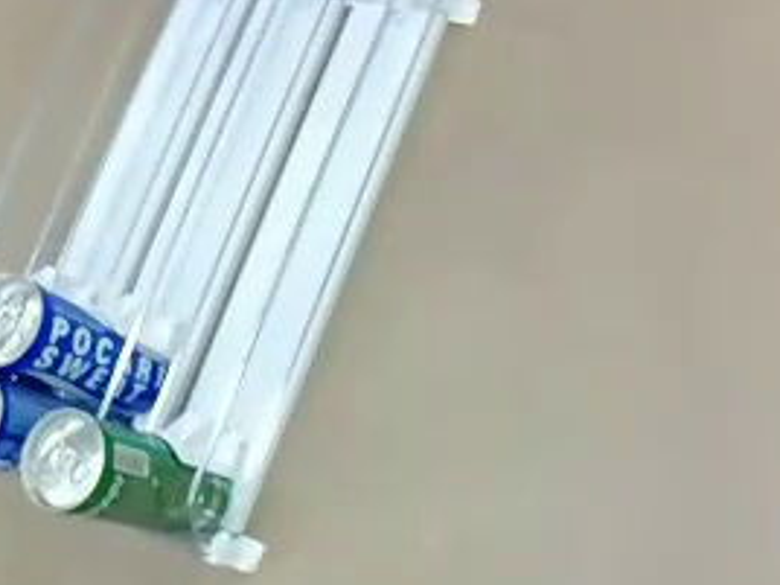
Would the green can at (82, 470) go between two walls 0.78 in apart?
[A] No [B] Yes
[A]
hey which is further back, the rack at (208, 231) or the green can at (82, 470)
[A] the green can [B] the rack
[B]
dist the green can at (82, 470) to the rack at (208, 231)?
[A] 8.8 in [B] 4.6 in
[A]
